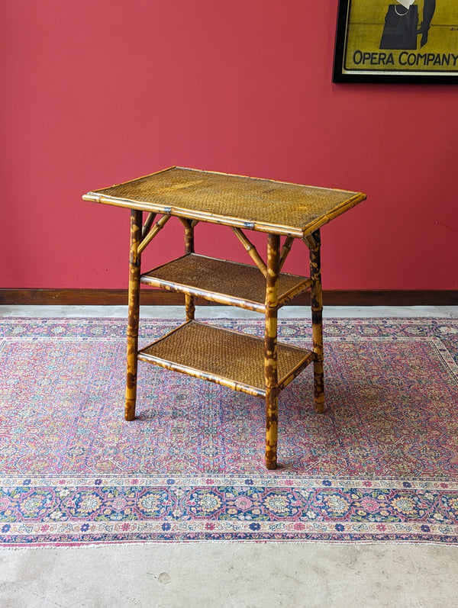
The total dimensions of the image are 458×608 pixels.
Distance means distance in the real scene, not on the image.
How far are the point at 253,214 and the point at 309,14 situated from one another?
1.59m

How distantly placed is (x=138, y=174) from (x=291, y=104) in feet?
2.91

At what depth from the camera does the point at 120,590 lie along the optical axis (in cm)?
184

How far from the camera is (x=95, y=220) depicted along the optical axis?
3.49 m

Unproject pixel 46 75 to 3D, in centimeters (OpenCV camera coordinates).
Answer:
(-92, -116, 325)

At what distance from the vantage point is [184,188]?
7.96ft

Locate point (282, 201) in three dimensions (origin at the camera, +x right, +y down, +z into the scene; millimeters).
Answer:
(189, -364, 2283)

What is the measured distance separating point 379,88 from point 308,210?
1.47 meters

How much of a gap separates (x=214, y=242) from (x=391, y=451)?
159 centimetres

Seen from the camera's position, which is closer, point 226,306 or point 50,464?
point 50,464

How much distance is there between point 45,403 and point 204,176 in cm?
116

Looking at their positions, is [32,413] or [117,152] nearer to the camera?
[32,413]

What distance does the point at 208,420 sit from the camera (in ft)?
8.59

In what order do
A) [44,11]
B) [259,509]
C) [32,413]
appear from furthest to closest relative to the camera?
[44,11] > [32,413] > [259,509]

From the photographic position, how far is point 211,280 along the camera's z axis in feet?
7.97

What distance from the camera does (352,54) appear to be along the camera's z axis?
3203 mm

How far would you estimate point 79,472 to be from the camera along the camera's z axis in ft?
7.56

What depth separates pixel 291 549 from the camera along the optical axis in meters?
1.99

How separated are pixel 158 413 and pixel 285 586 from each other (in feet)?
3.23

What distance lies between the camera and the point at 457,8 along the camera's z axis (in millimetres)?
3125

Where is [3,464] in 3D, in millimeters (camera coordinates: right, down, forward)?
(-824, 586, 2342)

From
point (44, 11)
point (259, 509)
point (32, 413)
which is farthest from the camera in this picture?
point (44, 11)

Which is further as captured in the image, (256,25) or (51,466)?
(256,25)
